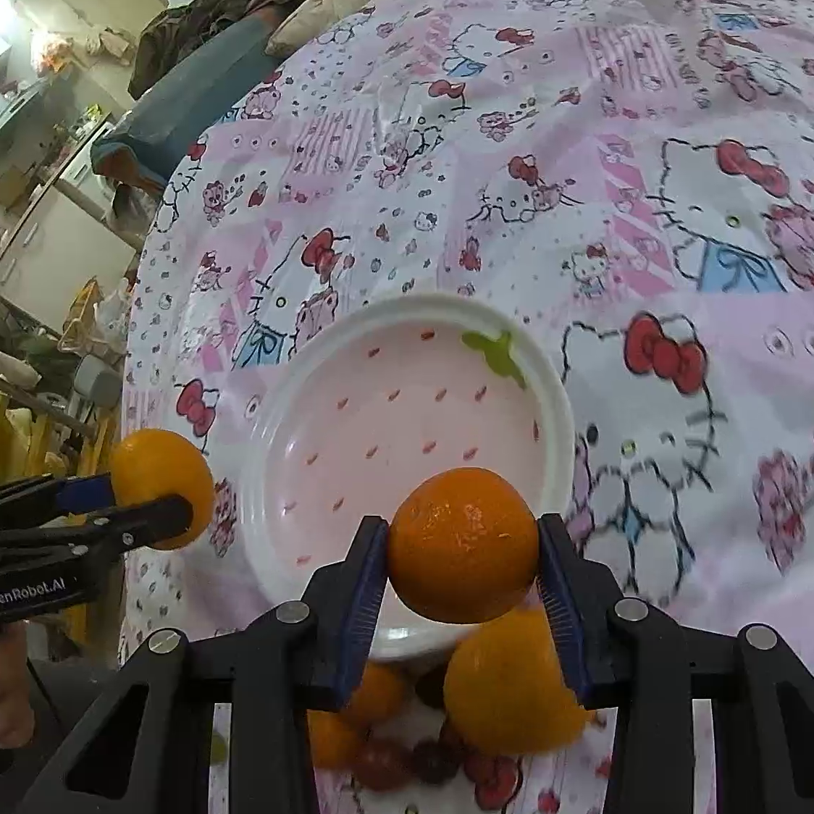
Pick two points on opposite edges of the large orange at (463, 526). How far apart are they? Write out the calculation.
True span ≈ 4.1 cm
Edges: (463, 467), (463, 623)
Span in the image = 623 − 467 = 156 px
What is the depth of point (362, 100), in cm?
40.5
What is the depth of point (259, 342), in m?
0.32
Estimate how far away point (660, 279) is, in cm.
21.2
